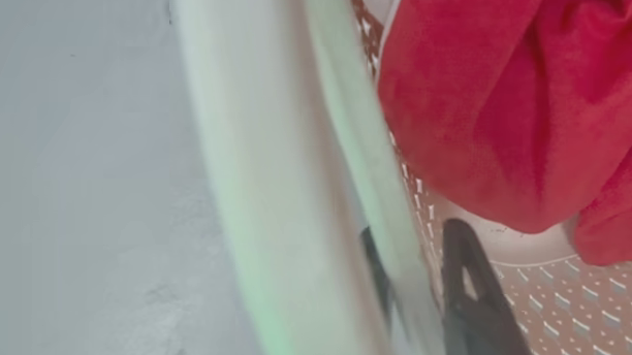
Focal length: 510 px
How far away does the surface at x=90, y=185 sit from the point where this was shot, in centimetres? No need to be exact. The camera is 25 centimetres from the surface at x=90, y=185.
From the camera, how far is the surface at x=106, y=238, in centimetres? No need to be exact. Roughly 25 centimetres.
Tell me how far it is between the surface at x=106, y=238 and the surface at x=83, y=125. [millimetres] Roughly 52 millimetres in a straight line.
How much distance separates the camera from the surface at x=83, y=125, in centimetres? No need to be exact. Around 24 centimetres.
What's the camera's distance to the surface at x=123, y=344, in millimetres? 265 millimetres or so.
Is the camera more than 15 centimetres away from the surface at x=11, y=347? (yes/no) Yes.
